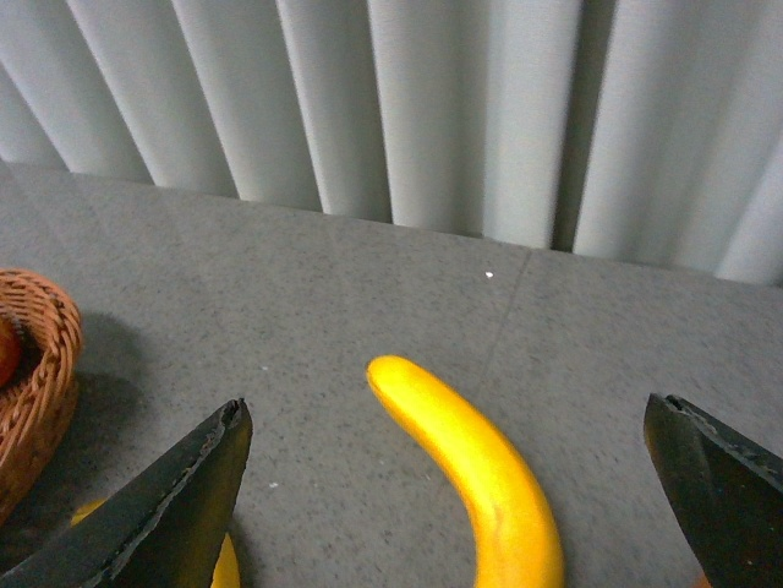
Operator: If you were aiming the camera, would you swing it right or left to put the brown wicker basket at (39, 397) dead centre?
Robot: left
Operator: If the yellow banana at (226, 569) were pushed farther away from the gripper in the camera view, which side of the gripper would it end up on, left or right?
Robot: left
